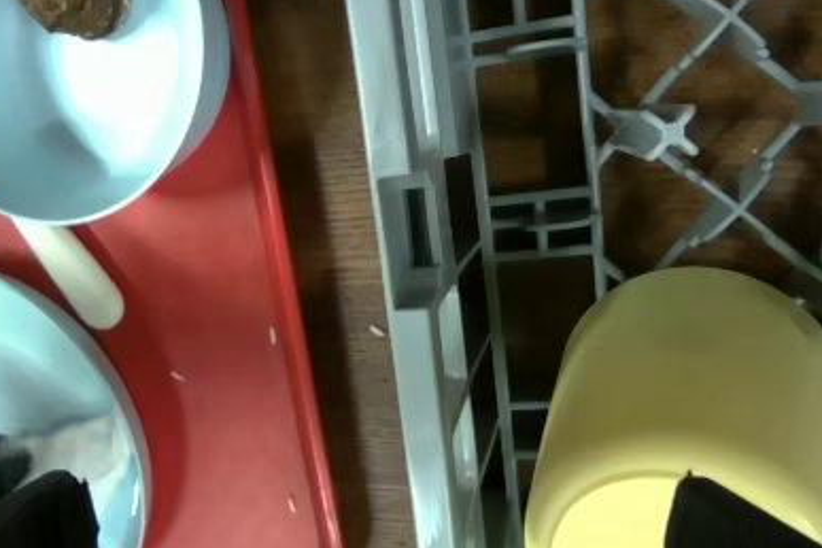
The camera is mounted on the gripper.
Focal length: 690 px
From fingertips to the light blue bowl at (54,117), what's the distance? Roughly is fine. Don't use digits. twenty-three centimetres
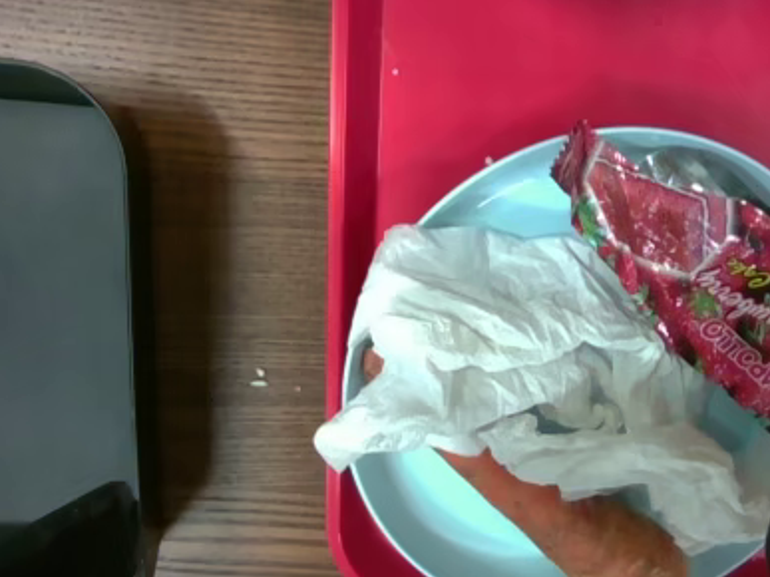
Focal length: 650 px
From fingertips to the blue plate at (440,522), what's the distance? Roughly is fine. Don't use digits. sixteen centimetres
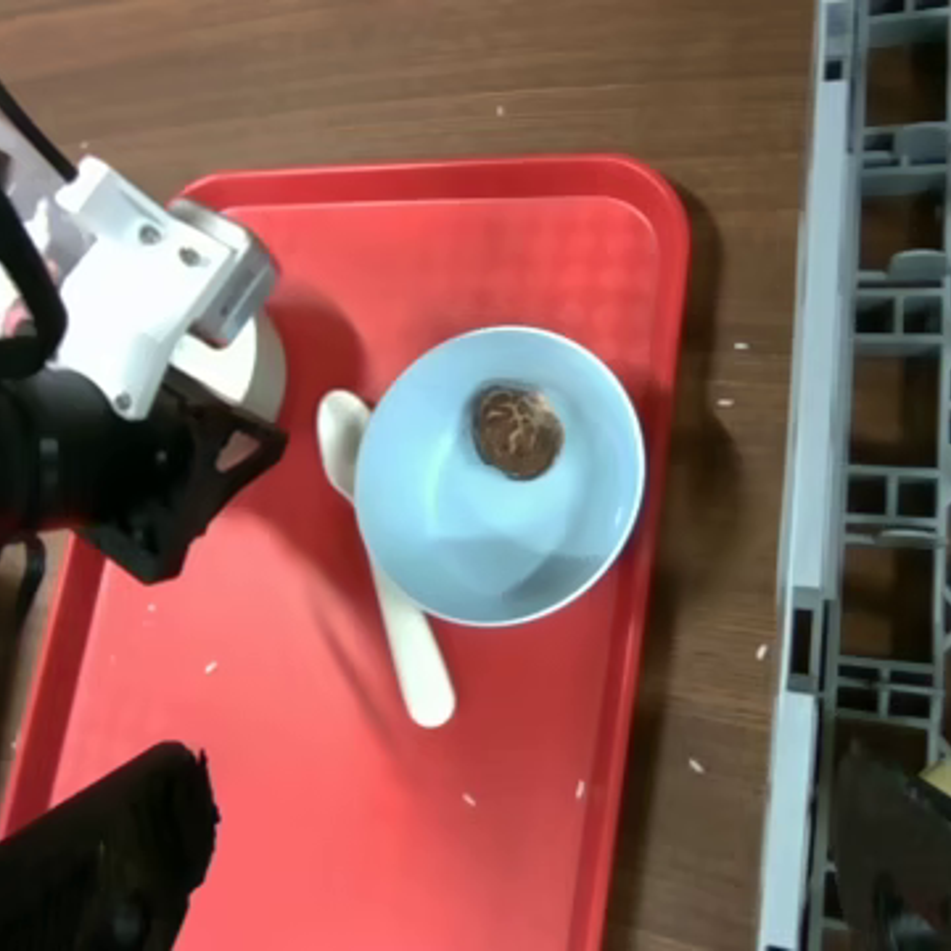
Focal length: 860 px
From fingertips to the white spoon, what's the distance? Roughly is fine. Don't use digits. thirty-two centimetres
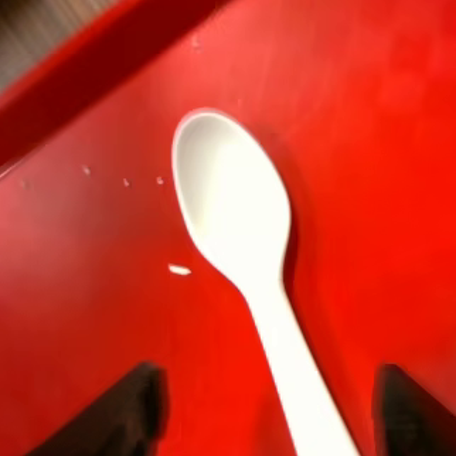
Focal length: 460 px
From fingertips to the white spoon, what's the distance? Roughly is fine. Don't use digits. six centimetres
